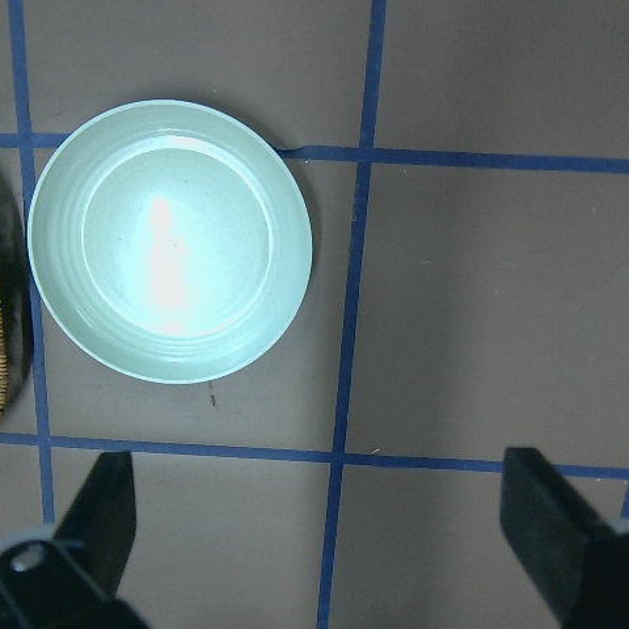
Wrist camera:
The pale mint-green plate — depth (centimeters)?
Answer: About 43.8 centimeters.
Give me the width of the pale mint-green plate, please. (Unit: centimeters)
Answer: About 19.5 centimeters.
